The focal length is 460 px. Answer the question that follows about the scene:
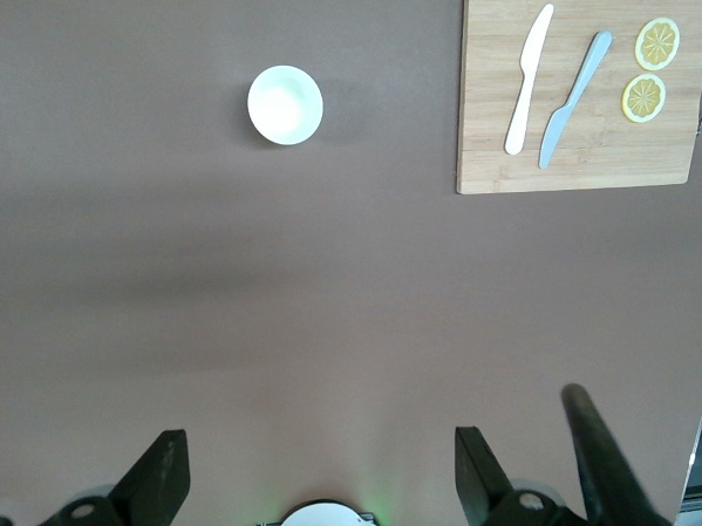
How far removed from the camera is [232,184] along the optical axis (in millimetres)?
556

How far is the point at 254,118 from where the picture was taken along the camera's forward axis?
0.464m

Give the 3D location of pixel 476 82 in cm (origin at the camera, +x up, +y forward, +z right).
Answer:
(21.7, 54.7, 15.1)

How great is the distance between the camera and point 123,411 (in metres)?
0.621

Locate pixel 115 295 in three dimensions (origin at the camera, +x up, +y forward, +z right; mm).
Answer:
(-42, 574, -301)

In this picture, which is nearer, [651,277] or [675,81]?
[675,81]

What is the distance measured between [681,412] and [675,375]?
8.0 centimetres

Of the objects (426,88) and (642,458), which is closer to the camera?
(426,88)

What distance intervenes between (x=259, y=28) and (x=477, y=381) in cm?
56.2

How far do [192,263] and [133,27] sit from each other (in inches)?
10.74

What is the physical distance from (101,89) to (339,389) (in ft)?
1.593

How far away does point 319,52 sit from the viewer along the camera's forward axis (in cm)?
52.7

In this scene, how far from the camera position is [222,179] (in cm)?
55.2

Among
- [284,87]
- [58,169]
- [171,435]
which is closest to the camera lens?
[171,435]

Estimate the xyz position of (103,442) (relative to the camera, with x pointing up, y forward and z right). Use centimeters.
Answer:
(-25.3, 63.1, -34.9)

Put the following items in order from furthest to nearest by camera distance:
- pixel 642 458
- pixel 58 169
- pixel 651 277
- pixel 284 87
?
pixel 642 458, pixel 651 277, pixel 58 169, pixel 284 87

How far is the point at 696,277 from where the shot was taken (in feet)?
2.250

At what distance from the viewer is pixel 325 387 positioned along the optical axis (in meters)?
0.654

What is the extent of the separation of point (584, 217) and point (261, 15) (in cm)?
49.2

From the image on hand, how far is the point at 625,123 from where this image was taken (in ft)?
1.928

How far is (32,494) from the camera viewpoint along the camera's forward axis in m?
0.639

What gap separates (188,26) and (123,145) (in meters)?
0.153
